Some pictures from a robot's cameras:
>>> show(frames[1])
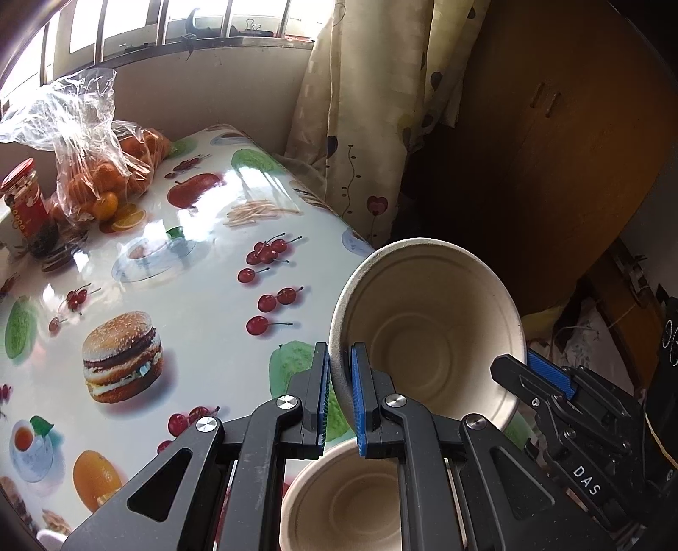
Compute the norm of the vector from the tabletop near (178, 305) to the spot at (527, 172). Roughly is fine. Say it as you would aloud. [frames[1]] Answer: Eighty-seven centimetres
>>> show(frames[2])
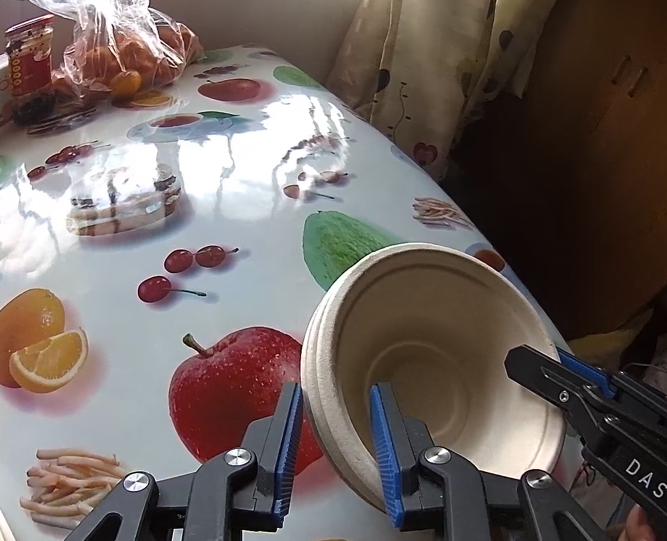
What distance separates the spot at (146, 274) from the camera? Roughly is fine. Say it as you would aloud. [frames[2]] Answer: Eighteen centimetres
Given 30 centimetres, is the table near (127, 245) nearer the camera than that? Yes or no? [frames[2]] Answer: Yes
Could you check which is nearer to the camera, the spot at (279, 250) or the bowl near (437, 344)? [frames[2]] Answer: The bowl near (437, 344)
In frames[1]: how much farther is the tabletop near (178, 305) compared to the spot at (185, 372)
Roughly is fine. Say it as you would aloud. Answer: Three centimetres
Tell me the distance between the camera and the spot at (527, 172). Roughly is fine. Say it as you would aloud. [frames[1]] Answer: Fifty-seven centimetres
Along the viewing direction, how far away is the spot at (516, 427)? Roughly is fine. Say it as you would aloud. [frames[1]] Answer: Twenty centimetres
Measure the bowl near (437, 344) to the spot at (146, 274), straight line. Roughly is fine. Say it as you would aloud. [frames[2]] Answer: Eighteen centimetres
